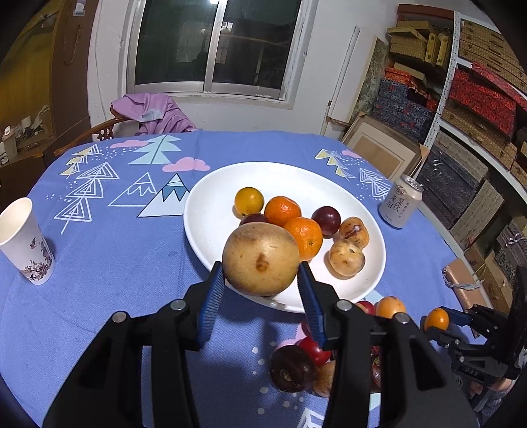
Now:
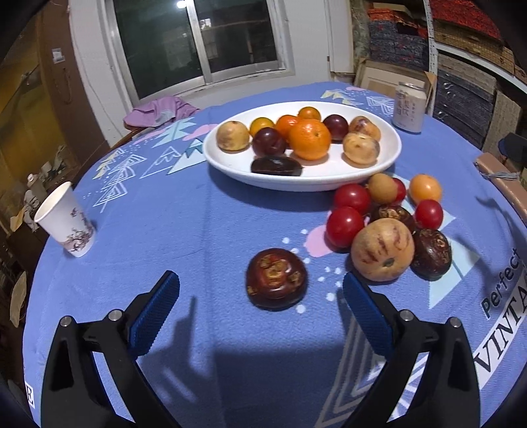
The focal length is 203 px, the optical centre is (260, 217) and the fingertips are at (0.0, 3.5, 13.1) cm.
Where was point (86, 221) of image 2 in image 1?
[45, 251]
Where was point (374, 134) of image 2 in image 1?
[363, 243]
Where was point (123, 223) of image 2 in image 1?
[85, 268]
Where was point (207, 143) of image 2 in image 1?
[188, 205]
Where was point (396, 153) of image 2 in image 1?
[379, 276]
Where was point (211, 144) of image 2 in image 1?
[192, 208]
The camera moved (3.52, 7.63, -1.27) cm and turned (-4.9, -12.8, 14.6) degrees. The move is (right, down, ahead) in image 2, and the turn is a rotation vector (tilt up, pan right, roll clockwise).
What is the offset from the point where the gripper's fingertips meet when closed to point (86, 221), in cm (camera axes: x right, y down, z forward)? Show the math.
In image 1: (45, 251)
Lens distortion: too large to triangulate
Depth by eye ≈ 19.3 cm
Right of the camera ≈ -22.9 cm
Down from the camera ≈ 0.6 cm
From the fingertips = (right, down, depth) − fingertips = (-22.9, 0.6, 19.3) − (0.0, 3.5, 13.1) = (-22.9, -2.9, 6.2) cm
If I closed now, would that point be between the fingertips? no
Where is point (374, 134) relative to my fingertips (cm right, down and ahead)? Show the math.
In image 1: (363, 243)
Lens distortion: too large to triangulate
Depth by eye ≈ 20.5 cm
Right of the camera ≈ 14.0 cm
Down from the camera ≈ -10.1 cm
From the fingertips = (right, down, depth) − fingertips = (14.0, -10.1, 20.5) − (0.0, 3.5, 13.1) = (14.0, -13.6, 7.4) cm
If I closed now, would that point be between the fingertips? no
